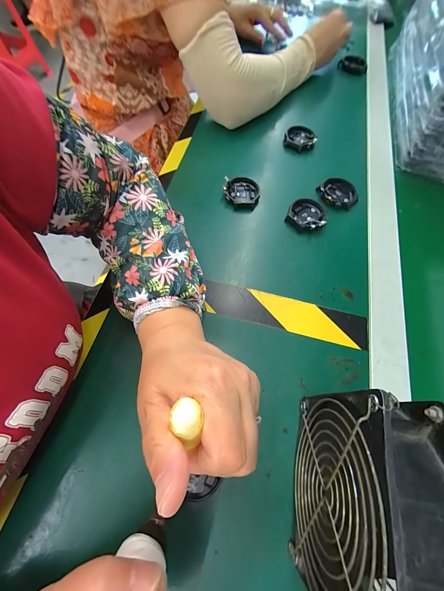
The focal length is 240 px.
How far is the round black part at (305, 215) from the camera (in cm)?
32.9
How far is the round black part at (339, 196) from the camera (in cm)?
35.1
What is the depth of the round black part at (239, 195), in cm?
34.0
